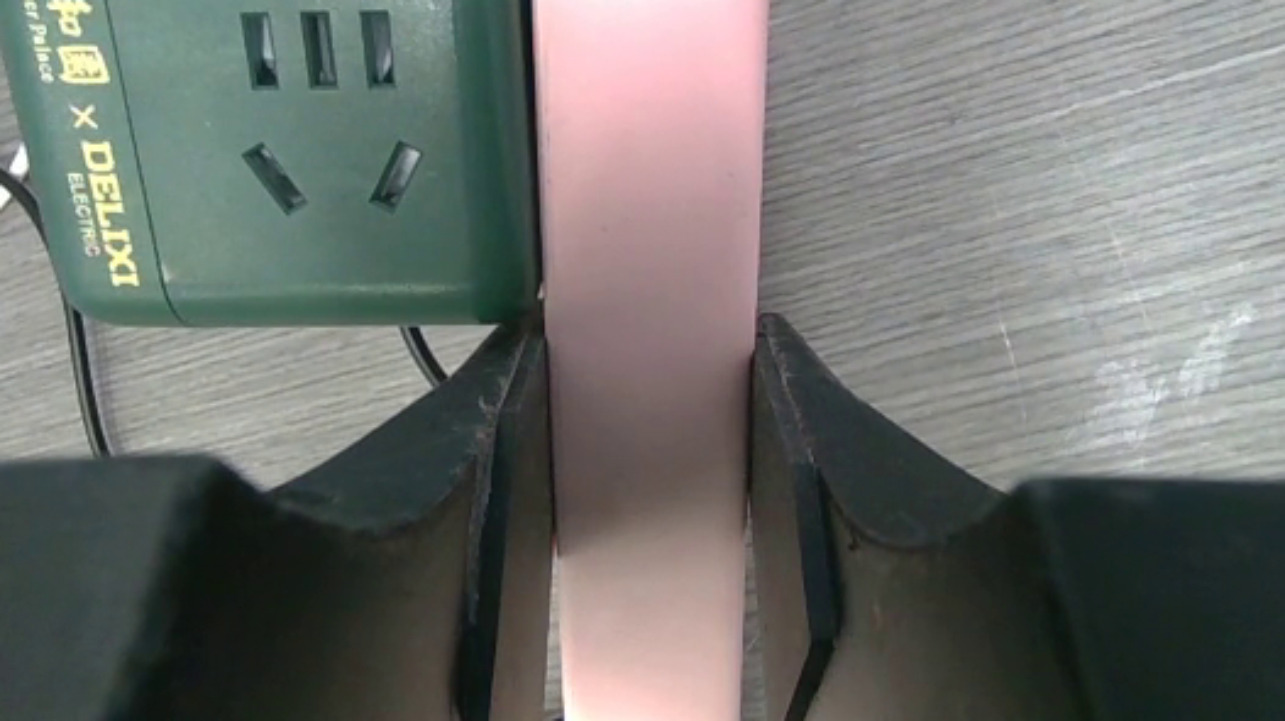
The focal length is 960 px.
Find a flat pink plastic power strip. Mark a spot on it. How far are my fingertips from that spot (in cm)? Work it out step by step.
Where the fingertips would meet: pixel (660, 337), depth ≈ 14.9 cm
Flat pink plastic power strip: pixel (653, 125), depth ≈ 11.1 cm
Forward = object depth − fingertip depth = 11.1 − 14.9 = -3.8 cm
Right of the fingertips ≈ 0.0 cm
Down from the fingertips ≈ -2.9 cm
Distance = √(forward² + right² + down²) = √((-3.8)² + 0.0² + (-2.9)²) = 4.8 cm
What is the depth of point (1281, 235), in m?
0.185
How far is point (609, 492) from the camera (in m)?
0.129
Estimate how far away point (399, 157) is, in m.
0.104
